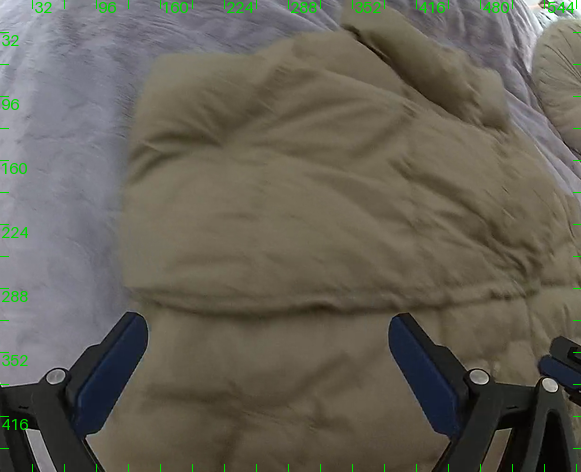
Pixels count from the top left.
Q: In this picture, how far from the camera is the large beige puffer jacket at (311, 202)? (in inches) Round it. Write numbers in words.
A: Six inches
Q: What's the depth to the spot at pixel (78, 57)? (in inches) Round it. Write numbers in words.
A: Seven inches
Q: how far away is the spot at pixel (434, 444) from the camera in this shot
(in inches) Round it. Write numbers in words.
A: Five inches
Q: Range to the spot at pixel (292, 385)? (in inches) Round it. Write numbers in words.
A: Five inches
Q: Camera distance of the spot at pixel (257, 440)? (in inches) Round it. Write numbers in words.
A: Five inches
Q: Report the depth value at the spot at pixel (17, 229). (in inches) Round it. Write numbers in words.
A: Five inches
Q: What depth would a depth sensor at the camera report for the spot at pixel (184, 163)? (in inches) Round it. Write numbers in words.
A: Six inches
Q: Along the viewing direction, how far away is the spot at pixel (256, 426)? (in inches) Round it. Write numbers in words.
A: Five inches
